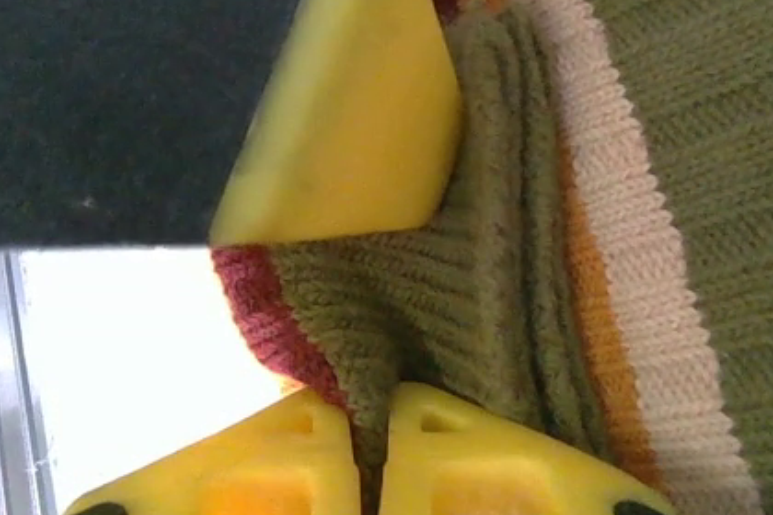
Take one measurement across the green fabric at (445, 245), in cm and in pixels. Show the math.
True size ≈ 3.5 cm
Opposite edges: (281, 269), (557, 229)
Size in pixels = √((557 - 281)² + (269 - 229)²) = 279 px
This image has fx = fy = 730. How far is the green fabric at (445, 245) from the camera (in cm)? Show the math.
Depth = focal length × true size / size in pixels = 730 × 3.5 / 279 = 9.2 cm
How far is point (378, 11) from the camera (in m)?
0.067
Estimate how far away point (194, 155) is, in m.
0.058
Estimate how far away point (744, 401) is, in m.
0.074
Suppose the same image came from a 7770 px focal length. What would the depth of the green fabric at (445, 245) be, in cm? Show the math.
Depth = focal length × true size / size in pixels = 7770 × 3.5 / 279 = 97.5 cm
